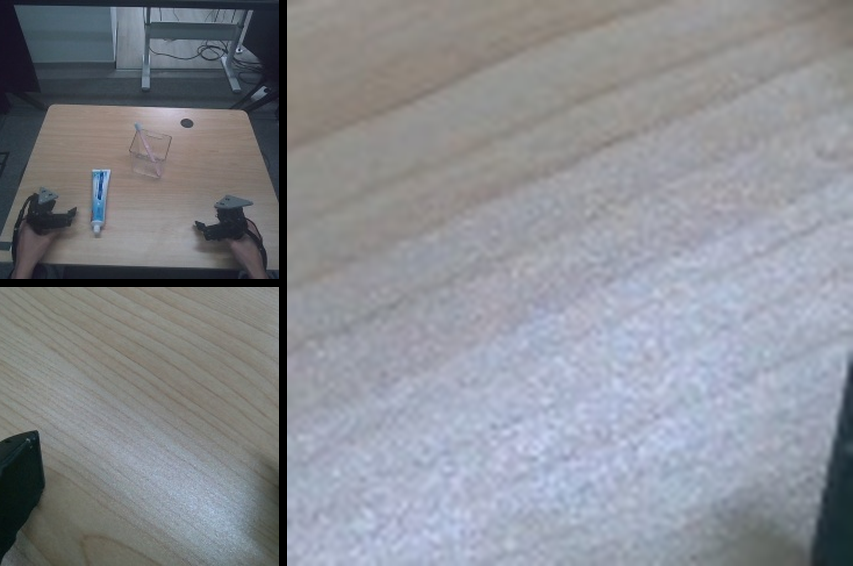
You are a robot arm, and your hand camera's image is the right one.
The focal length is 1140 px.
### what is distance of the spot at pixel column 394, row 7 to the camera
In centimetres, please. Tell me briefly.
About 13.5 cm from the camera.

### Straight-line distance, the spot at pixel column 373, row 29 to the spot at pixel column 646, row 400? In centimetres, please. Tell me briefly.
About 5.3 cm, straight-line.

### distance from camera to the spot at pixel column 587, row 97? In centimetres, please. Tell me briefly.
13.5 cm or so.

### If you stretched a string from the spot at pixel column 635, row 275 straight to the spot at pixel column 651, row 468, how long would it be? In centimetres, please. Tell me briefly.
Close to 2.2 cm.

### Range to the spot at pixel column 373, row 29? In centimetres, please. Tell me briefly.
About 13.3 cm.

